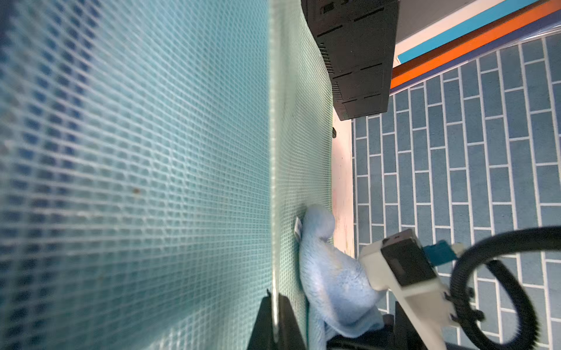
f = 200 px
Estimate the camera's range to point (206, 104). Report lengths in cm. 7.9 centimetres.
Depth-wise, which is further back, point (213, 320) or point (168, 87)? Point (213, 320).
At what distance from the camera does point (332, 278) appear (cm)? 16.8 centimetres.
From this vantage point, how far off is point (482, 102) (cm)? 53.6 centimetres.
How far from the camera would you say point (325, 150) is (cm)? 25.3 centimetres.
